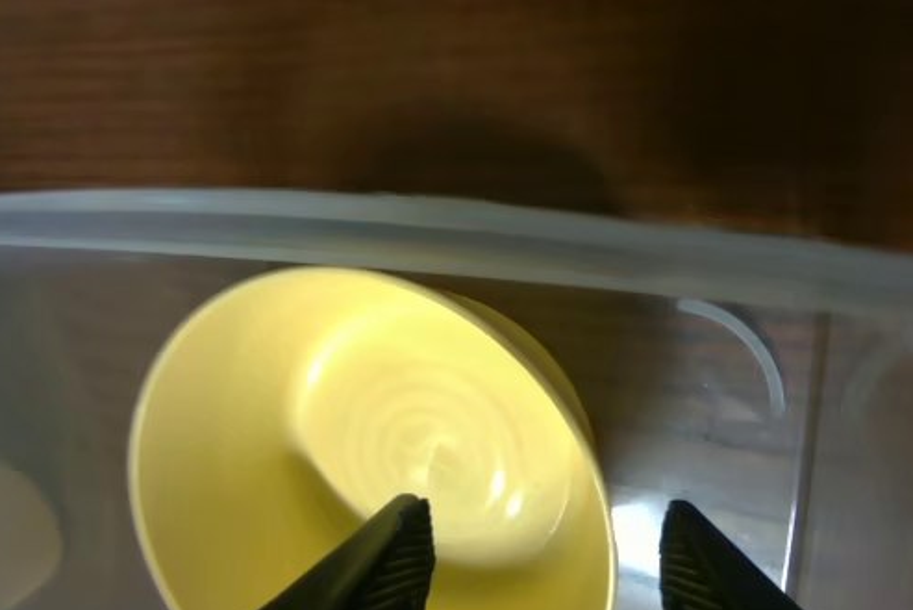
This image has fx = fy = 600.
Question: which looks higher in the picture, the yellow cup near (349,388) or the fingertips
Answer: the yellow cup near (349,388)

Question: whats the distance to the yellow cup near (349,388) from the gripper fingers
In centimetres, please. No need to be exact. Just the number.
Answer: 10

